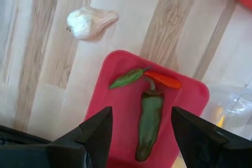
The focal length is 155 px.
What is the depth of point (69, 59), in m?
0.232
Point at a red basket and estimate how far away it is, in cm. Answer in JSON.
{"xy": [122, 66], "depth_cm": 23.0}
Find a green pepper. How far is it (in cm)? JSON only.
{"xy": [150, 124], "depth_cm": 21.7}
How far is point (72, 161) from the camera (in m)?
0.048
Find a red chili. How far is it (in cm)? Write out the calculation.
Position in the image: (163, 79)
Endpoints: (144, 74), (181, 85)
Apparent span = √((181 − 144)² + (85 − 74)²) = 39 px
Actual span ≈ 5.8 cm
Distance from the camera = focal length × actual span / apparent span = 155 × 5.8 / 39 = 23.1 cm
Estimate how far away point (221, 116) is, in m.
0.234
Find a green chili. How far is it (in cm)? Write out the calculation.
Position in the image: (126, 78)
Endpoints: (110, 88), (148, 67)
Apparent span = √((148 − 110)² + (88 − 67)²) = 43 px
Actual span ≈ 6.3 cm
Distance from the camera = focal length × actual span / apparent span = 155 × 6.3 / 43 = 22.7 cm
